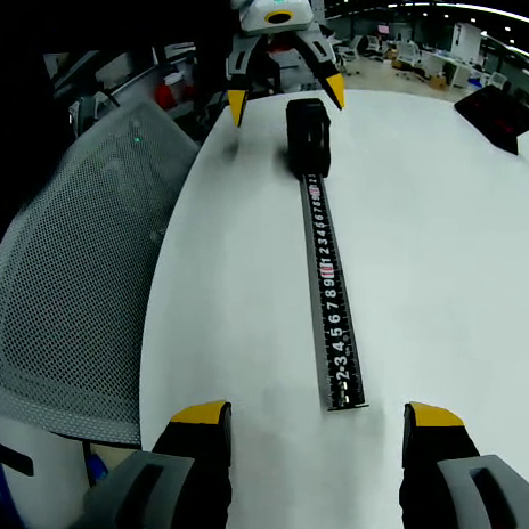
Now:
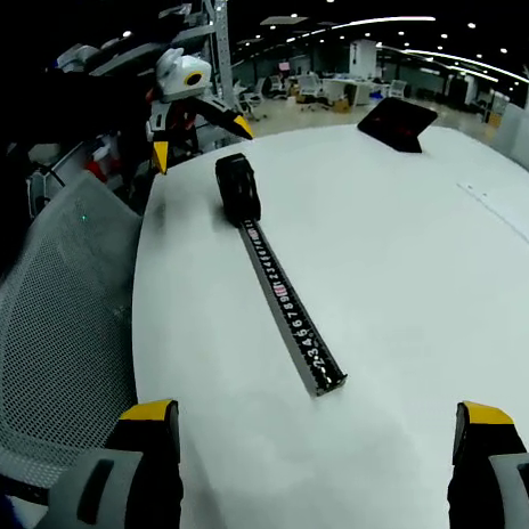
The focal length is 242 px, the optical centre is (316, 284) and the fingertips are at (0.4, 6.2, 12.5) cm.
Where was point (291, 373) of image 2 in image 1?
[308, 376]
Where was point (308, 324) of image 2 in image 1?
[346, 324]
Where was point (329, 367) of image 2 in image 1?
[352, 385]
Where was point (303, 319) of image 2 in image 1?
[343, 316]
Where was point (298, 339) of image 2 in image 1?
[329, 339]
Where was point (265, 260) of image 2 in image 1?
[319, 227]
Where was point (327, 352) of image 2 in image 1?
[356, 366]
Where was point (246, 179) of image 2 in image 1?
[319, 128]
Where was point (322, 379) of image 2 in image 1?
[339, 395]
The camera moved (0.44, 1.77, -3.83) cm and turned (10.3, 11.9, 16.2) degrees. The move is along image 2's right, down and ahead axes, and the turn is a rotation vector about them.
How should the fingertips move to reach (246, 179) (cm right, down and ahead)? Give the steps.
Match in image 1: (319, 128)
Lens distortion: too large to triangulate
Depth ~ 27.7 cm
Right of the camera ~ -8.9 cm
Down from the camera ~ -13.4 cm
From the fingertips = (right, down, depth) - fingertips = (-8.9, -13.4, 27.7) - (0.4, 6.2, 12.5) = (-9.3, -19.6, 15.2) cm
Between the fingers? no
